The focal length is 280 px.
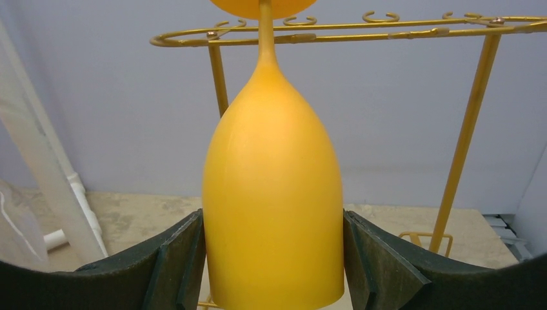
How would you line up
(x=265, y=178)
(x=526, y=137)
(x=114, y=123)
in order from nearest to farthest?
(x=265, y=178) → (x=526, y=137) → (x=114, y=123)

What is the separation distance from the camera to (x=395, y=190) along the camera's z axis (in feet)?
1.764

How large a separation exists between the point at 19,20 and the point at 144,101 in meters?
0.255

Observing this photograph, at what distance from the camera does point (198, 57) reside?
19.13 inches

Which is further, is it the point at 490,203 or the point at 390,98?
the point at 490,203

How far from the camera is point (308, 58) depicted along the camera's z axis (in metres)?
0.458

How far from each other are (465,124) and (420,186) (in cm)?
29.9

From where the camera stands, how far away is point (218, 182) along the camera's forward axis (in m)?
0.116

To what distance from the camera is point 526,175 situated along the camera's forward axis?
486mm

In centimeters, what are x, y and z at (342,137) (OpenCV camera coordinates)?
(11.6, -3.8, 50.8)

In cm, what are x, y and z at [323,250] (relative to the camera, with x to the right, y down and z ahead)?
(1.8, 3.8, 11.4)

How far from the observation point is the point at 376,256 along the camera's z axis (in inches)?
3.55

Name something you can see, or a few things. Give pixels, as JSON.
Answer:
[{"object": "yellow glass", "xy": [273, 186]}, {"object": "rack", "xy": [322, 29]}]

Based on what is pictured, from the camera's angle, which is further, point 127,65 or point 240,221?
point 127,65

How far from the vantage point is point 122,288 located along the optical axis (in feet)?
0.199

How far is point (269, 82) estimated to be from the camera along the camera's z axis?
131 millimetres

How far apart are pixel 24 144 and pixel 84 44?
33.1cm

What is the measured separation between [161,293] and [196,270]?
0.034 m
